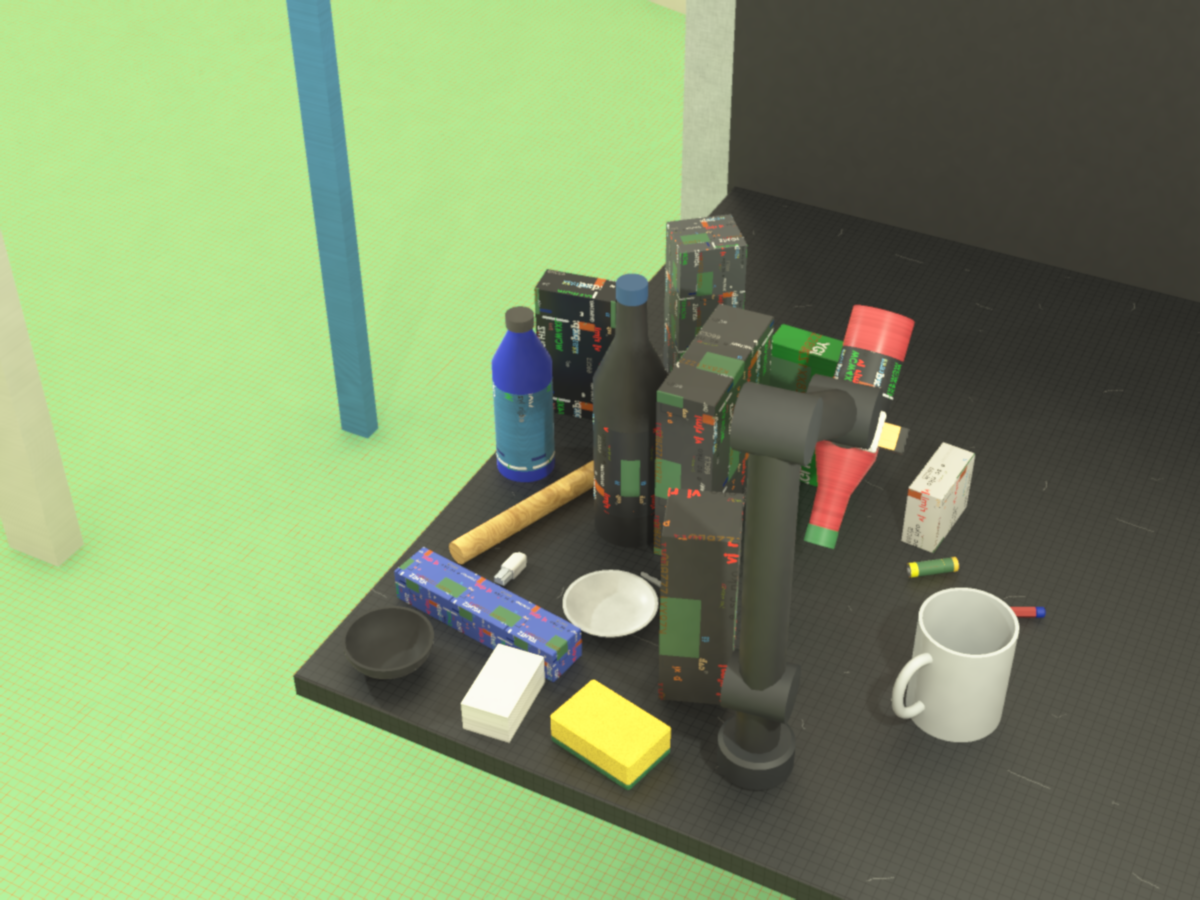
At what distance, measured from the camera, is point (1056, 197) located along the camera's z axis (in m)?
2.114

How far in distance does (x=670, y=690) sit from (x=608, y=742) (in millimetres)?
101

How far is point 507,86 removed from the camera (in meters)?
4.377

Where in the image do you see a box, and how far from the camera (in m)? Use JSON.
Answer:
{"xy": [937, 497], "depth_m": 1.706}

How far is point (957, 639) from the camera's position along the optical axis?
5.209ft

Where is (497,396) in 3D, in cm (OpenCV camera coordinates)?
(-10.7, -5.6, 178.7)

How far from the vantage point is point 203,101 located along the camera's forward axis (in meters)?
4.325

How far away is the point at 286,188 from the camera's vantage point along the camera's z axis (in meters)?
3.982

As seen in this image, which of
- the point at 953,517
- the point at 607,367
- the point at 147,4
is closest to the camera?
the point at 607,367

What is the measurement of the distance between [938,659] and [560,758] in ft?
1.144

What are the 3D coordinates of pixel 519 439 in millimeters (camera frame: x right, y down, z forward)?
(-85, -11, 1806)

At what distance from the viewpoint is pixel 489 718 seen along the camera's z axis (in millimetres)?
1545

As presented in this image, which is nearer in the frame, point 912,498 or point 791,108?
point 912,498

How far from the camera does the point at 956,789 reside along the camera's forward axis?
1.509m

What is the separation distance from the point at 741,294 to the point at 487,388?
5.049ft

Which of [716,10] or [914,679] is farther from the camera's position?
[716,10]

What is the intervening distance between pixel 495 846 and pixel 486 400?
42.64 inches

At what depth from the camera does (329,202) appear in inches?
115.32
